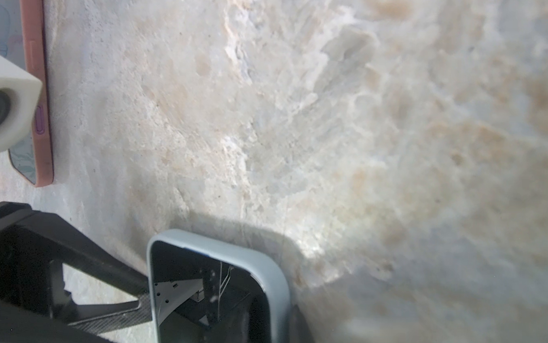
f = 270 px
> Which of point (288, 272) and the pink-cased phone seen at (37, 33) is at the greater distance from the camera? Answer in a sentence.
As for point (288, 272) and the pink-cased phone seen at (37, 33), the farther away is the pink-cased phone seen at (37, 33).
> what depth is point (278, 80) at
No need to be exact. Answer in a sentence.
Point (278, 80) lies at roughly 4 in from the camera.
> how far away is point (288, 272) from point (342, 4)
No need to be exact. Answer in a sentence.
Point (288, 272) lies at a distance from point (342, 4) of about 3 in.
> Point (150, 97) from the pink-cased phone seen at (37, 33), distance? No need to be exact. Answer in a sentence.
Going straight from point (150, 97) to the pink-cased phone seen at (37, 33) covers 5 in.
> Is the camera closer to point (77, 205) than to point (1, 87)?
Nope.
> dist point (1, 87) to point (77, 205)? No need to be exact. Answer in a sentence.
Taking depth into account, point (1, 87) and point (77, 205) are 5 in apart.
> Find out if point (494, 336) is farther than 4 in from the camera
Nope.
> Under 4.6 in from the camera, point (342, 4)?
Yep.
